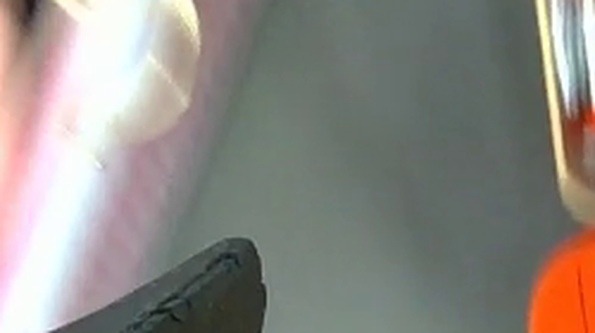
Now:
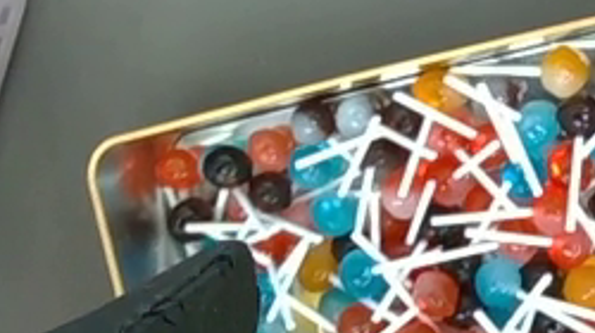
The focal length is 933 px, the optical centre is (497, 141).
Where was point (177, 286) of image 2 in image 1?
on the gripper
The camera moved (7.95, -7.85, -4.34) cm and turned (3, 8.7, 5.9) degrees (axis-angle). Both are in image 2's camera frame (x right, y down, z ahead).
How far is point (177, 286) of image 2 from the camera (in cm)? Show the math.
In image 1: it moves with the camera, so can't triangulate
Estimated depth ≈ 12.0 cm
